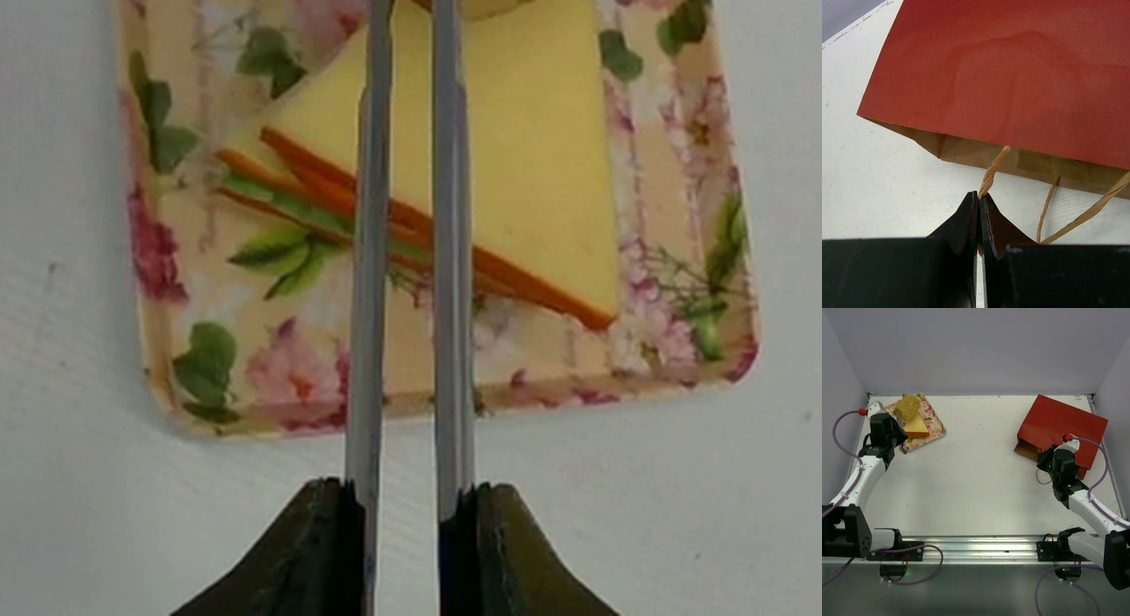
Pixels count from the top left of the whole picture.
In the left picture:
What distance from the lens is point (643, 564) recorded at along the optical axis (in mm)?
346

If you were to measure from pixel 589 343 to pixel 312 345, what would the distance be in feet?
0.316

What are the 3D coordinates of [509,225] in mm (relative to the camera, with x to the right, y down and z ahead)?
(28, -23, 290)

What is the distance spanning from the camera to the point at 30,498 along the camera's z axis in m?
0.288

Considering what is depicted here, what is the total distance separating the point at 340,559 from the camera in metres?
0.127

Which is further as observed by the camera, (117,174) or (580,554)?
(580,554)

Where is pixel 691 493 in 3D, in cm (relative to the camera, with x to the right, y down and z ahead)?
(10.0, 6.6, 35.8)

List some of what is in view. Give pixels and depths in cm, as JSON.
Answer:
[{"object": "floral tray", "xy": [164, 30], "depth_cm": 32.0}, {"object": "yellow sandwich wedge", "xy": [493, 162], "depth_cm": 29.1}]

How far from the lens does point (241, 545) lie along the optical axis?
0.304 m

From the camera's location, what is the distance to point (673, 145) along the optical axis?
1.232 feet

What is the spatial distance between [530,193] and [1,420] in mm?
160

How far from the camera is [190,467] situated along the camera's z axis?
0.303 m

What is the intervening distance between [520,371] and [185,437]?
0.109 meters

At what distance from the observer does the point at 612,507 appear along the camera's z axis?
34.6 centimetres

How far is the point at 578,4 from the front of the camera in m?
0.306

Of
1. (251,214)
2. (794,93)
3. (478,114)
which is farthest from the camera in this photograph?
(794,93)

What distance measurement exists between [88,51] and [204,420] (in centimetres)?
11.6

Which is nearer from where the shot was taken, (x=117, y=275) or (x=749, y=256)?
(x=117, y=275)
